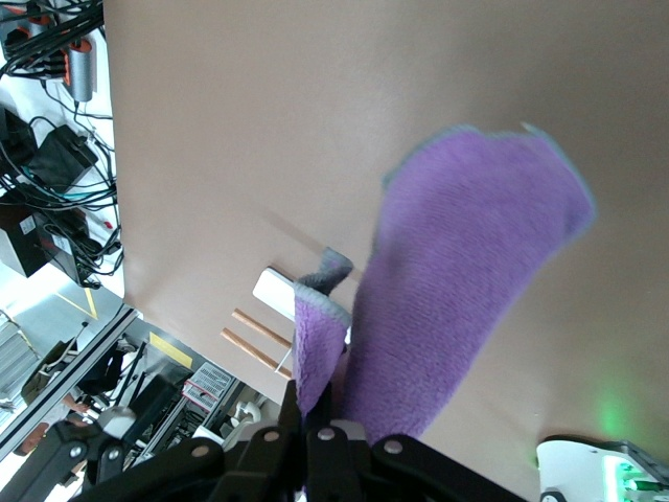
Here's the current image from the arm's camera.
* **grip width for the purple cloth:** 2.6 inches.
